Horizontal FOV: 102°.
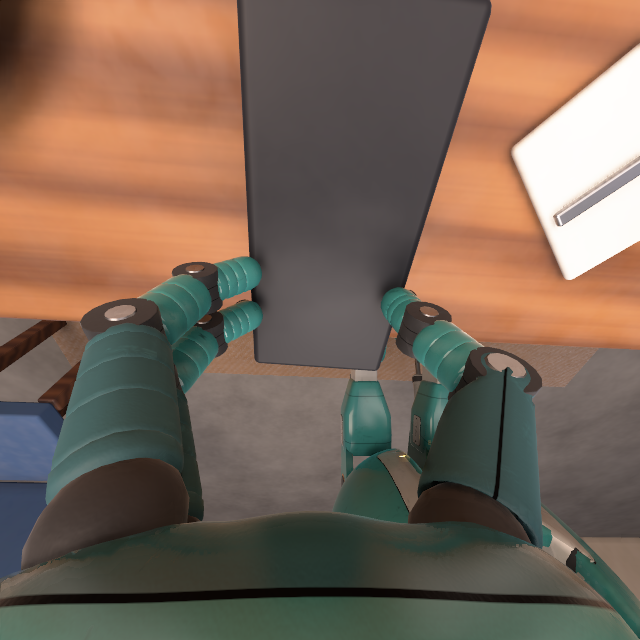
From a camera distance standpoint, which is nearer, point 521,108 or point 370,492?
point 521,108

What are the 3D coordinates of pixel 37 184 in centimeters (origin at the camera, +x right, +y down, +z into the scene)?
(-19.5, -9.4, 17.8)

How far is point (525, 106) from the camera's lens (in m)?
0.159

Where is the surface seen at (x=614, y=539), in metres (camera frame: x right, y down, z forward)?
(3.132, 2.334, 2.732)

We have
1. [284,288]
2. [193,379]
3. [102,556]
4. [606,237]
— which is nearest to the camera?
[102,556]

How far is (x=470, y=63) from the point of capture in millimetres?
86

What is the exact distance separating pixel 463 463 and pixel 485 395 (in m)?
0.023

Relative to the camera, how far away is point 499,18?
13.8 centimetres

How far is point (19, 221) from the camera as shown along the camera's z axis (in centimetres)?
19.1

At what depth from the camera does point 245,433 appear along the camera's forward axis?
5.146 ft

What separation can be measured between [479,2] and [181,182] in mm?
176

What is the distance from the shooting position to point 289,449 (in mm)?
1677

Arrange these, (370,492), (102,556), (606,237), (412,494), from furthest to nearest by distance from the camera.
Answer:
(370,492) → (412,494) → (606,237) → (102,556)

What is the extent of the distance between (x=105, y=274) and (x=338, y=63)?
232 mm

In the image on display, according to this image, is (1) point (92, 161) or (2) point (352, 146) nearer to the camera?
(2) point (352, 146)

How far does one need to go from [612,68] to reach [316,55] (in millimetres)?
187

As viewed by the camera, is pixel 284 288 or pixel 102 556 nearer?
pixel 102 556

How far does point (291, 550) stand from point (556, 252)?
0.273 m

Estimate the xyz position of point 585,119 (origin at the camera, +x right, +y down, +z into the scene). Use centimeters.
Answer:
(16.2, -12.2, 15.7)

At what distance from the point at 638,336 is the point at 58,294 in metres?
0.558

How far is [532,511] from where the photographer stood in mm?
47

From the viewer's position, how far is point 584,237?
197mm

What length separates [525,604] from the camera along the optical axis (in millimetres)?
28
